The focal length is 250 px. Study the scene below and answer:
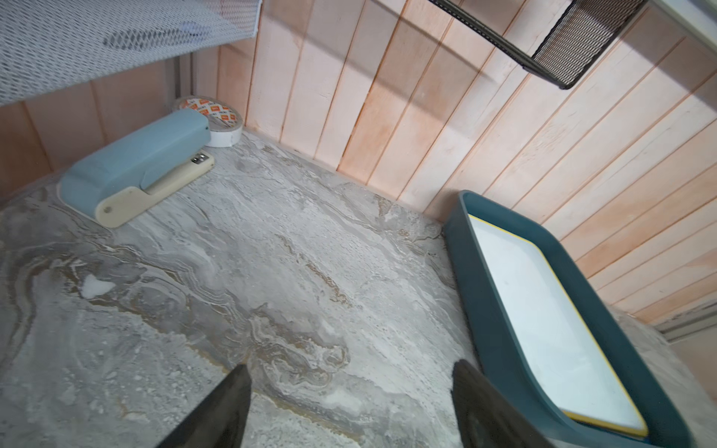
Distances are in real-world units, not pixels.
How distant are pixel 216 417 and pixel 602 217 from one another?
0.685 meters

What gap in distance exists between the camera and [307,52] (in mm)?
367

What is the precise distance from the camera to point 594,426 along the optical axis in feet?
0.973

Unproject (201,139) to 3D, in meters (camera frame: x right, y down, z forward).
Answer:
(-0.180, -0.101, 0.300)

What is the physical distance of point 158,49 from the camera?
223 millimetres

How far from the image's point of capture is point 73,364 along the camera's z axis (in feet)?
0.564

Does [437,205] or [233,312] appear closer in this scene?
[233,312]

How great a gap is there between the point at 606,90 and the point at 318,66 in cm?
42.7

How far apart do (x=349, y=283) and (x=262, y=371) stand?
0.434ft

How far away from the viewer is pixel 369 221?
408 millimetres

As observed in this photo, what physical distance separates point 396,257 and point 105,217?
0.331 metres

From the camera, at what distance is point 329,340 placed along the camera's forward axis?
0.257 meters

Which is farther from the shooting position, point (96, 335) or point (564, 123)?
point (564, 123)

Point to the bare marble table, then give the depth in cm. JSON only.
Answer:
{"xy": [272, 252], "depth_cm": 29.6}

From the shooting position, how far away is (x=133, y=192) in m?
0.243

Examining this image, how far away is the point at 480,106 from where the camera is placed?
1.279ft

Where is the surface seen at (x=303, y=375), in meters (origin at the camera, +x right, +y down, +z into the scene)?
(-0.044, 0.124, 0.228)
